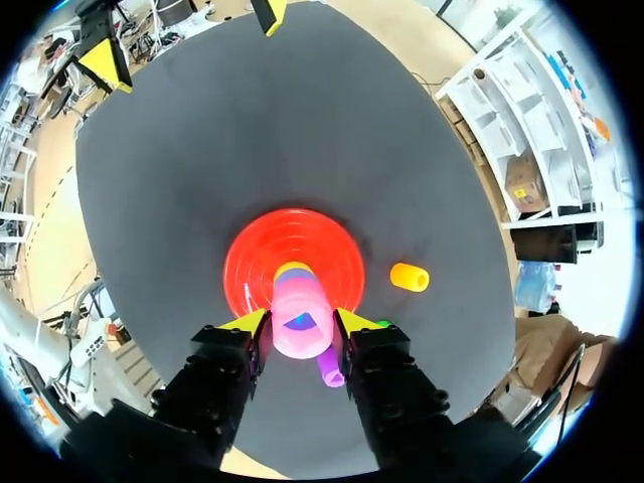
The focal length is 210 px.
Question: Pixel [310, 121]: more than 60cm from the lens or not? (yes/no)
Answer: No.

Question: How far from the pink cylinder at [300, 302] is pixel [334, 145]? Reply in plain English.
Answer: The segment joining pixel [334, 145] and the pink cylinder at [300, 302] has a length of 23.2cm.

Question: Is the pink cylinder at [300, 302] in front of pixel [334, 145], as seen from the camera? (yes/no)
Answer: Yes.

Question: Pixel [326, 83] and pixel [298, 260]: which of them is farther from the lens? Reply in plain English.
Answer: Checking pixel [326, 83] against pixel [298, 260], the farther from the camera turns out to be pixel [326, 83].

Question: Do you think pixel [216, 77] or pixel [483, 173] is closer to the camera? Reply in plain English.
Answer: Of pixel [216, 77] and pixel [483, 173], the camera is closer to pixel [216, 77].

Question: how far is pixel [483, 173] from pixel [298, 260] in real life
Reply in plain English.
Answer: From pixel [298, 260] to pixel [483, 173] it is 164.3cm.

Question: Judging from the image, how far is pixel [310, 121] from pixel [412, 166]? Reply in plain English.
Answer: As the crow flies, pixel [310, 121] to pixel [412, 166] is 16.4cm.

